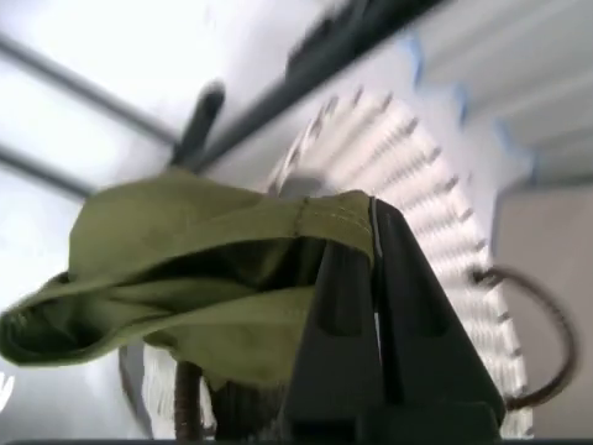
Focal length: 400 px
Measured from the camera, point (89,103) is 25 inches away.
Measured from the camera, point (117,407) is 24 inches away.
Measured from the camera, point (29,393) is 22 inches away.
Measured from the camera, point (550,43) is 32 inches away.
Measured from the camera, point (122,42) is 27 inches away.
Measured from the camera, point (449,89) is 41 inches away.
